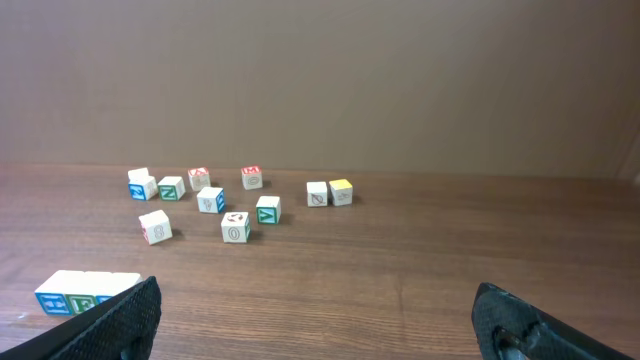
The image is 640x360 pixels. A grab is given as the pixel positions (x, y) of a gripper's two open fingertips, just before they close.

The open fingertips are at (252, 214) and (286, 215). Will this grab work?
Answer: Yes

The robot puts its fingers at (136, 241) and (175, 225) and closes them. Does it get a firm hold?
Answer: Yes

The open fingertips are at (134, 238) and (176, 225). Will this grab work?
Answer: Yes

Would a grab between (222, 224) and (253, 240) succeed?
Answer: Yes

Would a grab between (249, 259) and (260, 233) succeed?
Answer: No

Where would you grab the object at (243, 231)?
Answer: [[215, 231], [258, 234]]

